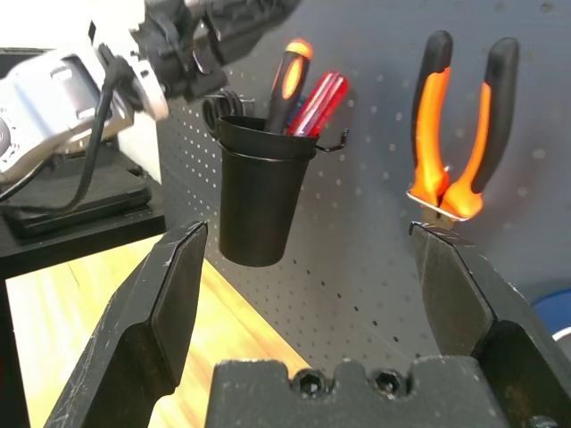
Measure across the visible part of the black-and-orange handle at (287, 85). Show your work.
Physical size: about 2.1 cm
Endpoints: (274, 82), (302, 90)
Size in pixels = sqrt((302 - 274)^2 + (90 - 82)^2) = 29 px
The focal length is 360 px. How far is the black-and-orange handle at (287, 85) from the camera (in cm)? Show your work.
Depth = focal length * physical size / size in pixels = 360 * 2.1 / 29 = 26.1 cm
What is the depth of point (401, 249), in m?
0.30
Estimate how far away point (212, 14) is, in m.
0.24
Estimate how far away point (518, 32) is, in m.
0.20
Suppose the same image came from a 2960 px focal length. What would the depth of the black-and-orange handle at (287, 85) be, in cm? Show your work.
Depth = focal length * physical size / size in pixels = 2960 * 2.1 / 29 = 214.3 cm
